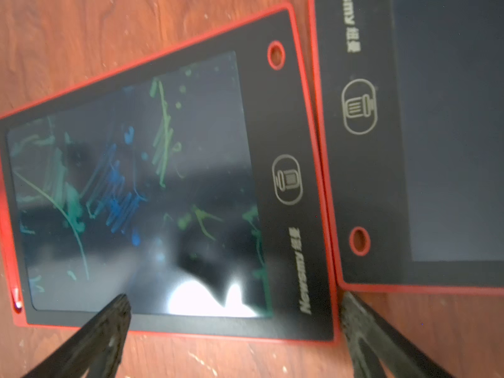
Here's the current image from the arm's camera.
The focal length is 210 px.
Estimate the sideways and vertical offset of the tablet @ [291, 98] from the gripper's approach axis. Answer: 2.2 cm to the right, 7.9 cm up.
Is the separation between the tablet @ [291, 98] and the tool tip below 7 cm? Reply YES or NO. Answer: NO.
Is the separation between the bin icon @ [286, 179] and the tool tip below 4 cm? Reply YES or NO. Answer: NO.
